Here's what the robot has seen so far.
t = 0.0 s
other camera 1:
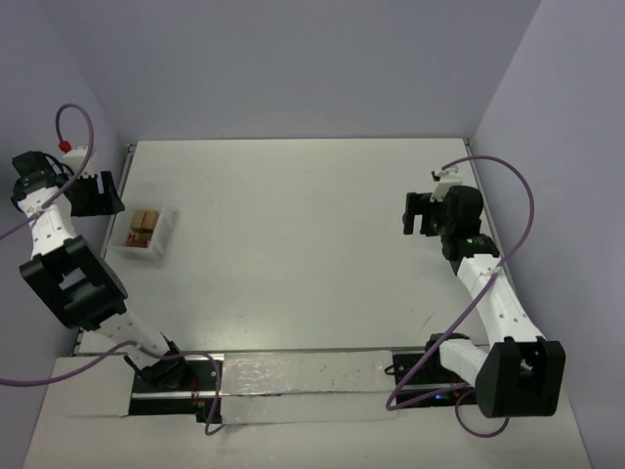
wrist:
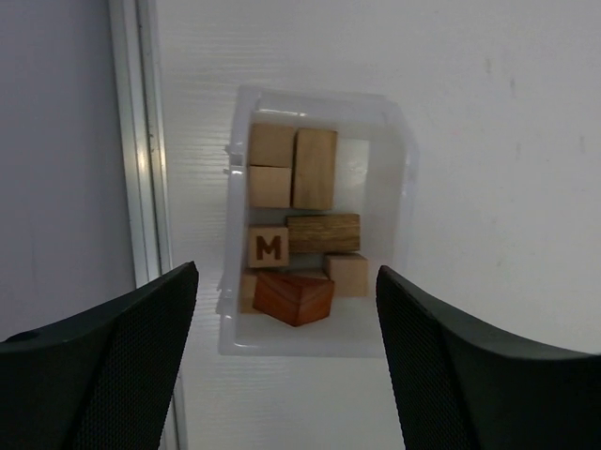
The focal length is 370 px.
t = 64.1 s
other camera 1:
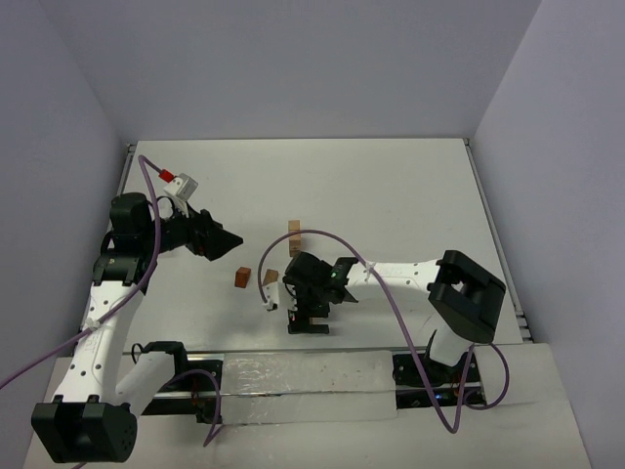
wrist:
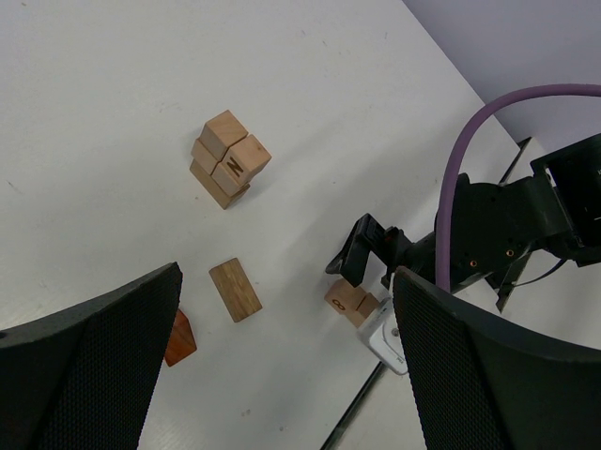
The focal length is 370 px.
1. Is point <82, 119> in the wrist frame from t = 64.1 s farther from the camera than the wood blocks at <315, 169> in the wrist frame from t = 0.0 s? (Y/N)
Y
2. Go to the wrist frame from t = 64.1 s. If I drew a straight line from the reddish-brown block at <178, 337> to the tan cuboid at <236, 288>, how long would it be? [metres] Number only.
0.072
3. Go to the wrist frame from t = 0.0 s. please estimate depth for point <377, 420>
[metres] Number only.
0.340
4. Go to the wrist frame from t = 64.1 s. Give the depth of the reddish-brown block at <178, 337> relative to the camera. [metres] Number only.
0.328
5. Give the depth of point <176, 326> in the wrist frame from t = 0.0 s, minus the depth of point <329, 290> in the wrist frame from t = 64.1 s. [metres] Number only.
-0.307
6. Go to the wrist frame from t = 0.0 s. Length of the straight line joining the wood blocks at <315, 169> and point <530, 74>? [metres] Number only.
0.216
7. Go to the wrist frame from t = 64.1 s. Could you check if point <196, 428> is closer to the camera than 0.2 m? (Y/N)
N
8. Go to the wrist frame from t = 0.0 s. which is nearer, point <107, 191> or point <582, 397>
point <582, 397>
